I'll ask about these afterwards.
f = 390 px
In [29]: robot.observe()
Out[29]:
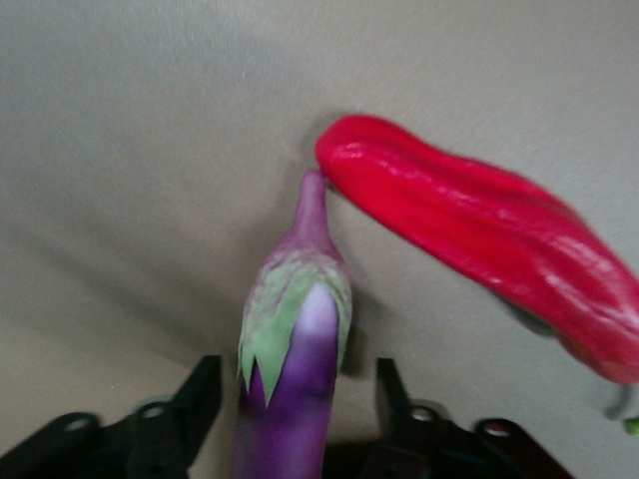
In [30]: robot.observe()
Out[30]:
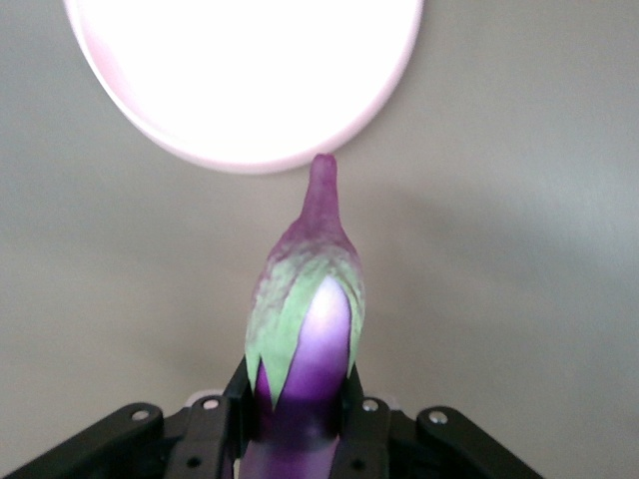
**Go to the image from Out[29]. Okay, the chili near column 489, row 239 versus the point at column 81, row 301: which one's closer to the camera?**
The closer one is the chili near column 489, row 239.

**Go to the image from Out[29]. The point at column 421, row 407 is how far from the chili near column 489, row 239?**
It's about 5.6 centimeters.

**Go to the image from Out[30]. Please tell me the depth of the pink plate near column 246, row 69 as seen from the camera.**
Roughly 23.4 centimeters from the viewpoint.

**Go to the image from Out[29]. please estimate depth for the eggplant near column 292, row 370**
The eggplant near column 292, row 370 sits about 12.0 centimeters away.

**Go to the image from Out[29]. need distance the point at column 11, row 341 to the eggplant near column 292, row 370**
Approximately 13.2 centimeters.

